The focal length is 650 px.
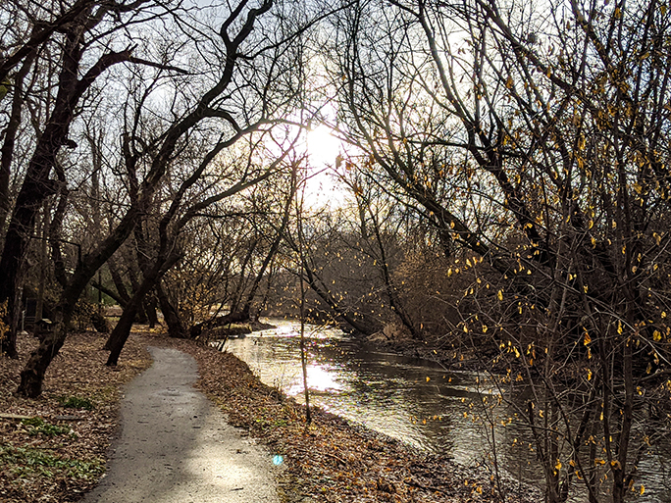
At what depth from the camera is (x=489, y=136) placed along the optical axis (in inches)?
475

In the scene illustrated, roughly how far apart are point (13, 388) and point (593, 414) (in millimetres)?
11064

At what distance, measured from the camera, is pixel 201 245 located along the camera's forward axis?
30635 mm

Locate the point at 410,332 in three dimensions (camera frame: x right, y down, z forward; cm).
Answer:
(344, 377, 2978)

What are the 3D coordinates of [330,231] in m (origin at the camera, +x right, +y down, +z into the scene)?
(-0.19, -0.63, 21.74)

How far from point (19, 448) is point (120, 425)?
3.03 metres

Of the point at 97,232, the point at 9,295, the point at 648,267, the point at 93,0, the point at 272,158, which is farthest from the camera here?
the point at 97,232

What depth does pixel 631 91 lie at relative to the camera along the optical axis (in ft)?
19.8

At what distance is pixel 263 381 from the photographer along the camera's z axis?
20.1m

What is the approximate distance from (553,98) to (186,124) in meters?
10.6

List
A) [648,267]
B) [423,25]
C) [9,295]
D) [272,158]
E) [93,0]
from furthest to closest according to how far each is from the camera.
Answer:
[272,158] → [9,295] → [423,25] → [93,0] → [648,267]

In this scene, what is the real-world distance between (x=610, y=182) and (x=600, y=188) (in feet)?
1.02

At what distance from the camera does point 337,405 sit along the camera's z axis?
16.8 m

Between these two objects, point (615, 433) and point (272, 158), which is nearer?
point (615, 433)

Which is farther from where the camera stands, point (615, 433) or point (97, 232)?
point (97, 232)

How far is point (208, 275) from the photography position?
31.8 m

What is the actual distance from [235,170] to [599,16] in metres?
16.3

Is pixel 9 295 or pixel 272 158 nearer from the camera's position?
pixel 9 295

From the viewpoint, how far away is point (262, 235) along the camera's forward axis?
26080 mm

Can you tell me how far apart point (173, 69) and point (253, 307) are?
116 feet

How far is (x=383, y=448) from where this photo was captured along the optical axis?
11.6m

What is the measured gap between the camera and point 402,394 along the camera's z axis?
1826cm

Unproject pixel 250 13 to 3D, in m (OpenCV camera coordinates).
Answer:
(-2.06, -5.72, 16.00)
